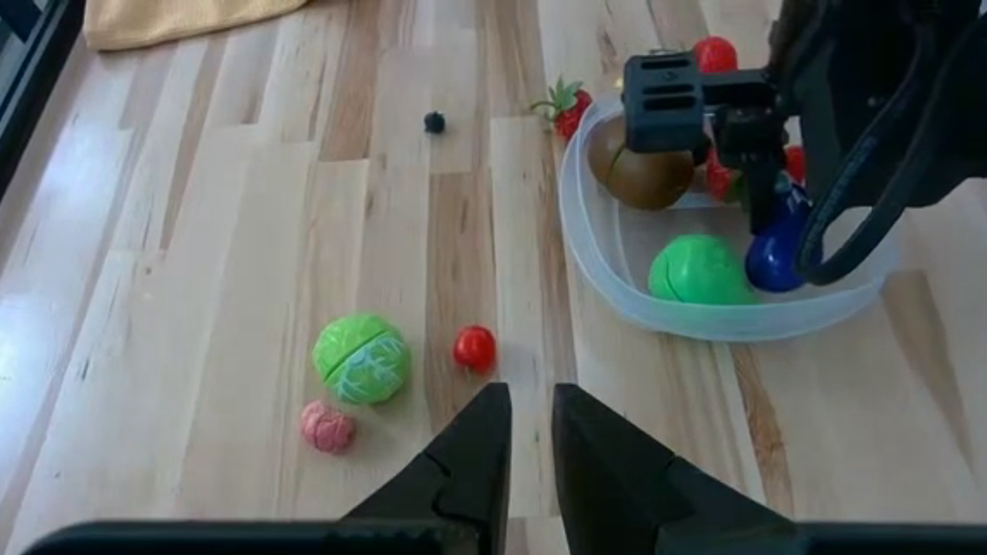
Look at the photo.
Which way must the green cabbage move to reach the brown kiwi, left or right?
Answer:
right
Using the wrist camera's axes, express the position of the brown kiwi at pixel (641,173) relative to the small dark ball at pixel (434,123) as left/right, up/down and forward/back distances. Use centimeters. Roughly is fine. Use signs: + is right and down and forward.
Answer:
(13, 6, -8)
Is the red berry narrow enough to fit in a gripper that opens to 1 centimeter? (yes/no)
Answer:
no
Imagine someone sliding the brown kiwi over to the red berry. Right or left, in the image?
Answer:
left
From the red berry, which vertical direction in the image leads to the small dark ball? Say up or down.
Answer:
up
